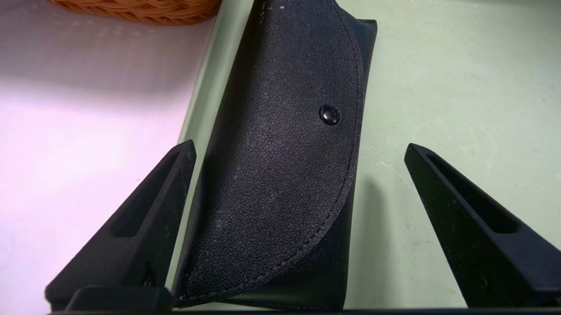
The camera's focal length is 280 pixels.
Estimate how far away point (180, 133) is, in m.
0.159
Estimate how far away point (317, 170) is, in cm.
11.7
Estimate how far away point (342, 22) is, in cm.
14.2
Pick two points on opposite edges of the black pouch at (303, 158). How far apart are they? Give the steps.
Actual size ≈ 6.4 cm
Edges: (208, 147), (356, 165)
Apparent size = √((356 − 208)² + (165 − 147)²) = 149 px
